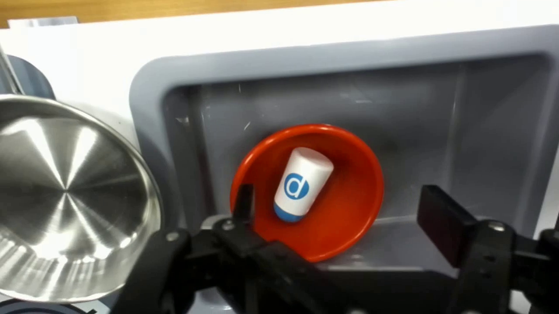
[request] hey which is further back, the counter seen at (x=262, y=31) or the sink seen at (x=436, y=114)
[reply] The sink
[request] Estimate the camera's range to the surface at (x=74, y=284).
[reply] 0.190 m
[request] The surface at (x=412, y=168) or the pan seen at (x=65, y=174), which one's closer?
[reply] The pan seen at (x=65, y=174)
